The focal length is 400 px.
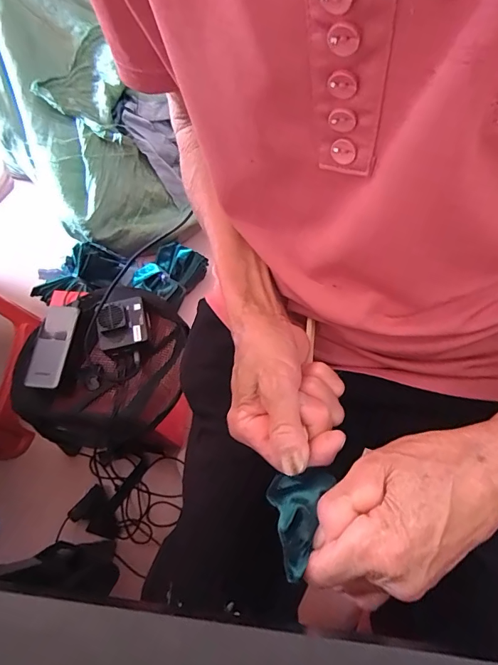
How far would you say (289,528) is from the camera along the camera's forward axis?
0.22 m

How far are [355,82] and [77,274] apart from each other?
947 millimetres

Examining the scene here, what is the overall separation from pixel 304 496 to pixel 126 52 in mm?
298

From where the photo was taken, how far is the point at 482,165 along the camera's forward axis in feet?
0.56

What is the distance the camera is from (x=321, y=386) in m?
0.27

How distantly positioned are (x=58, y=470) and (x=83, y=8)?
114.1cm

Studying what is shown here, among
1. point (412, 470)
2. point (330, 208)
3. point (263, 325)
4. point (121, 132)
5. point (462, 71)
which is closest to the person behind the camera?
point (462, 71)

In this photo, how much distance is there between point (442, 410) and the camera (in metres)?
0.33

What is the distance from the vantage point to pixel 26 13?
3.167 ft

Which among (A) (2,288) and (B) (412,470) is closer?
(B) (412,470)

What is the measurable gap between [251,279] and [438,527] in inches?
7.92

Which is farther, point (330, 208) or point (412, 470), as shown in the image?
point (330, 208)

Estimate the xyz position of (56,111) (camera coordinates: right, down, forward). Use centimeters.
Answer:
(-46.4, -53.2, 97.0)

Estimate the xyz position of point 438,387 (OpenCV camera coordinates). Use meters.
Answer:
(0.162, 0.047, 0.345)

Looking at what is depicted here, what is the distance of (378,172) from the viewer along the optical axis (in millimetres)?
195

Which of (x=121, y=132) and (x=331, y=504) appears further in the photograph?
(x=121, y=132)

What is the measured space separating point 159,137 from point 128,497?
0.87m

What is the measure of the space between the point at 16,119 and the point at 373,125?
3.587 ft

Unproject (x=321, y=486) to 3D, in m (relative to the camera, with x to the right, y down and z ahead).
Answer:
(0.041, 0.087, 0.227)

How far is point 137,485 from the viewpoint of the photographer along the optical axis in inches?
34.98

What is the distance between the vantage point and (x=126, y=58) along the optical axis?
26.8 centimetres

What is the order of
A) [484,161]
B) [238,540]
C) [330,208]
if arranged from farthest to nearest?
[238,540] > [330,208] > [484,161]

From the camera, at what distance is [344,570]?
0.20m
